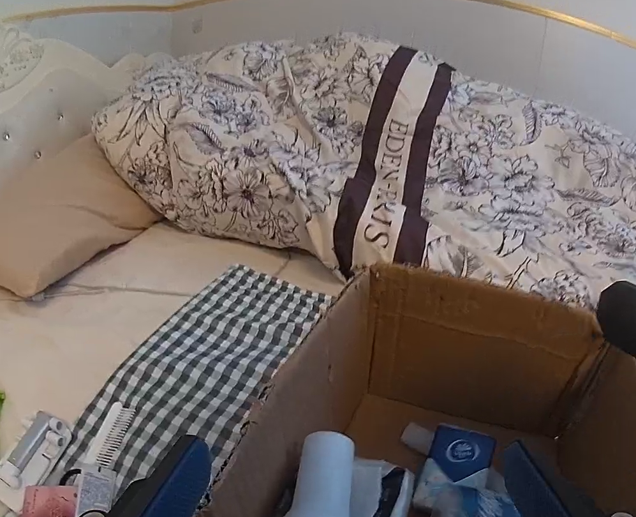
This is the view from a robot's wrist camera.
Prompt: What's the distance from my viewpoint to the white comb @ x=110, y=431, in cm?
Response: 31.0

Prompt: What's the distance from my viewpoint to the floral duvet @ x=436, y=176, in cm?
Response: 66.2

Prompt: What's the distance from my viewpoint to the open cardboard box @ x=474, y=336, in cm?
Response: 29.6

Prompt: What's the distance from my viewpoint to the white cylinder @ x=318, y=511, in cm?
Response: 16.9

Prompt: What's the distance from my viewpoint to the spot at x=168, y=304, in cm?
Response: 50.1

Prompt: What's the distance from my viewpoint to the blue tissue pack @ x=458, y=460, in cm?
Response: 26.0

